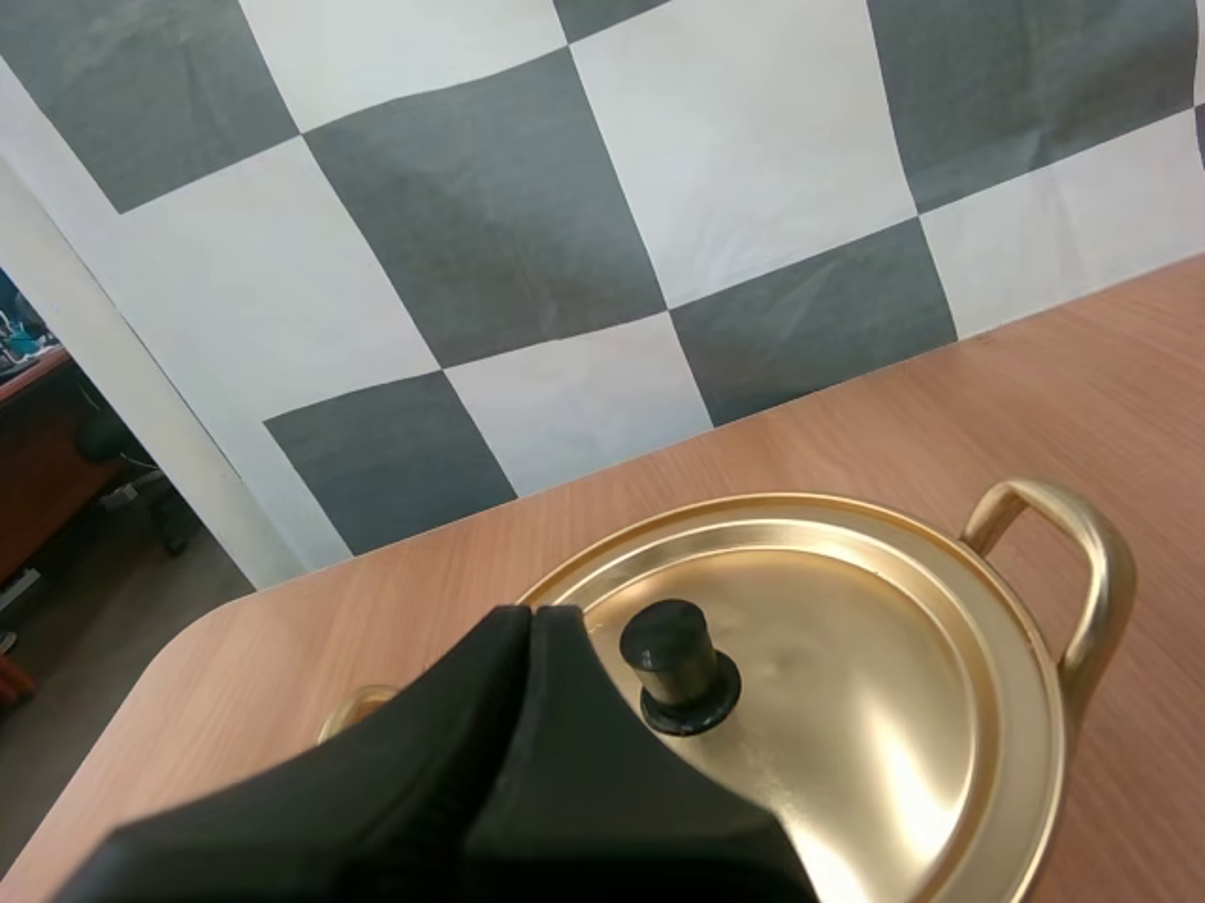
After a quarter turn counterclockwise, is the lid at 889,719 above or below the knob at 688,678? Above.
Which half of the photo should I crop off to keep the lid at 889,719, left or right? Left.
